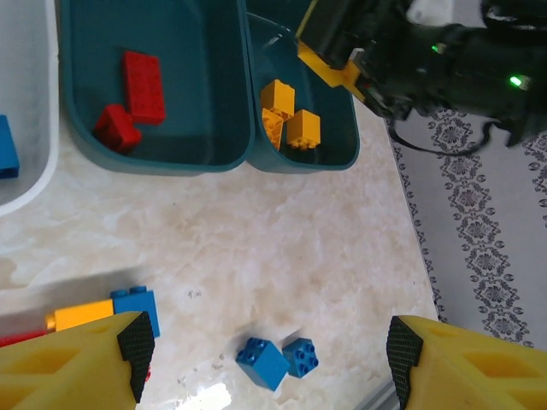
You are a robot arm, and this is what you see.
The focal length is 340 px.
nearer the camera? the spot at pixel 432,30 or the table at pixel 256,239
It's the spot at pixel 432,30.
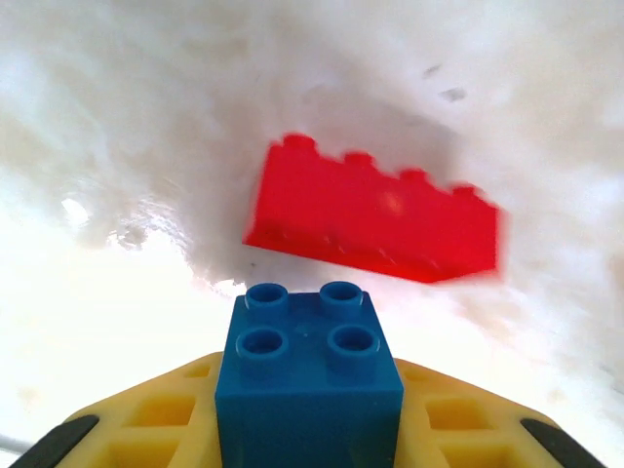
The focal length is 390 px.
nearer the camera? the blue lego at pixel 309,391 or the spot at pixel 183,325
It's the blue lego at pixel 309,391.
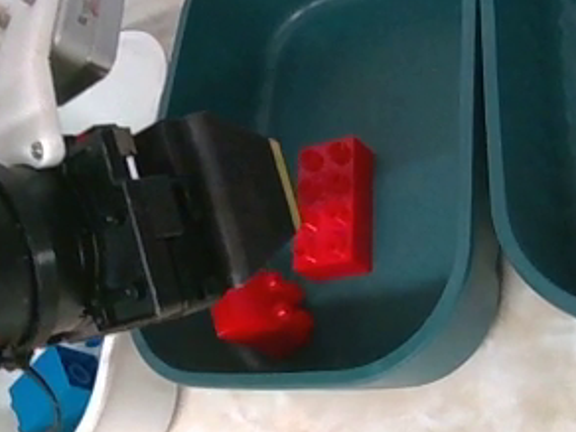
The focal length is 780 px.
nearer the camera? the blue brick at pixel 42,397 or the spot at pixel 137,176
It's the spot at pixel 137,176.
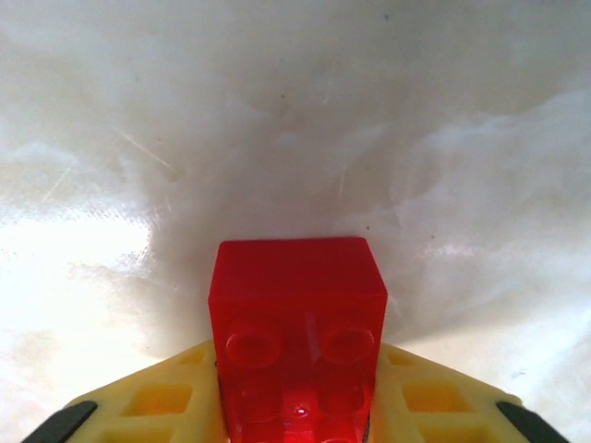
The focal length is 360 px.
nearer the camera? the spot at pixel 120,375 or the red brick at pixel 295,315
It's the red brick at pixel 295,315.
